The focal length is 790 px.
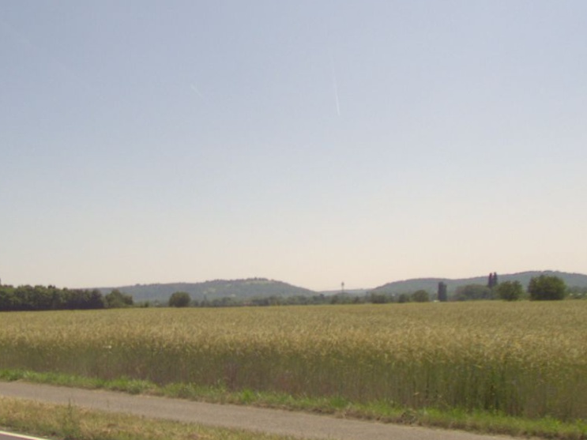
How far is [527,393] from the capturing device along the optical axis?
13354mm

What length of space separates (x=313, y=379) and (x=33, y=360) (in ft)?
31.6

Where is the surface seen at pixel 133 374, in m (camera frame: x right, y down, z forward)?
(-3.88, 3.66, 18.81)

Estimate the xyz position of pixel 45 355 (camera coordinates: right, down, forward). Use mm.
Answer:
(-6934, 3676, 21181)

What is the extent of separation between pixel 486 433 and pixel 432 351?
324cm

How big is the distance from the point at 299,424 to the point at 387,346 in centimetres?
358

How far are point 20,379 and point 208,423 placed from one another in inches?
364

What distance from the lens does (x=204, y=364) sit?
58.1 feet

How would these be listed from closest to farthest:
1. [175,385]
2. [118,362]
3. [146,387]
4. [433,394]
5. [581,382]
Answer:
[581,382]
[433,394]
[146,387]
[175,385]
[118,362]

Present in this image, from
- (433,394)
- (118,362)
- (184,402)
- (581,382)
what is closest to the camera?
(581,382)

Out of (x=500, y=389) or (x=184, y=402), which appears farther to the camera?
(x=184, y=402)

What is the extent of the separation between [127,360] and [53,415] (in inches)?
296

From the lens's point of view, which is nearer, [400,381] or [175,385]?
[400,381]

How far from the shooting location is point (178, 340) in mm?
18798

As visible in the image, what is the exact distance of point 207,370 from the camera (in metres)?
17.5

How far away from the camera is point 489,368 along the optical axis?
1399 centimetres

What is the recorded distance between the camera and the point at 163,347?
18714 mm

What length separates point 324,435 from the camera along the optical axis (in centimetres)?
1085

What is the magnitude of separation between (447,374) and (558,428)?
11.2ft

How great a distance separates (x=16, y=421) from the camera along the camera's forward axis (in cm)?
1082

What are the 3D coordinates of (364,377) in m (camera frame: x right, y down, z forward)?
(1.32, 2.95, 15.46)

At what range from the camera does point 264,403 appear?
46.6ft
